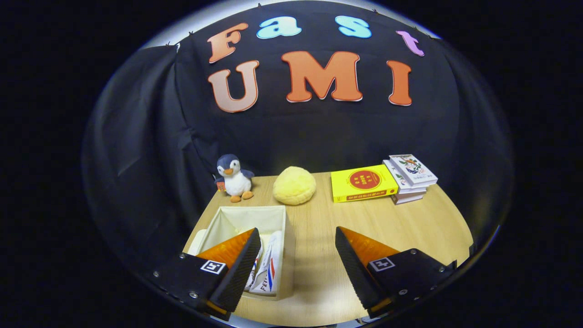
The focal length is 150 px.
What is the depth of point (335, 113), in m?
0.649
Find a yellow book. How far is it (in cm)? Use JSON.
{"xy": [363, 182], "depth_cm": 55.6}
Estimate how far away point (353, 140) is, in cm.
71.3
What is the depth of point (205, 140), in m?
0.812
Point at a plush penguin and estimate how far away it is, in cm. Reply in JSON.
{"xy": [237, 176], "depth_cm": 58.8}
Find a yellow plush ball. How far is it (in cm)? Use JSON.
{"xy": [294, 185], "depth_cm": 52.7}
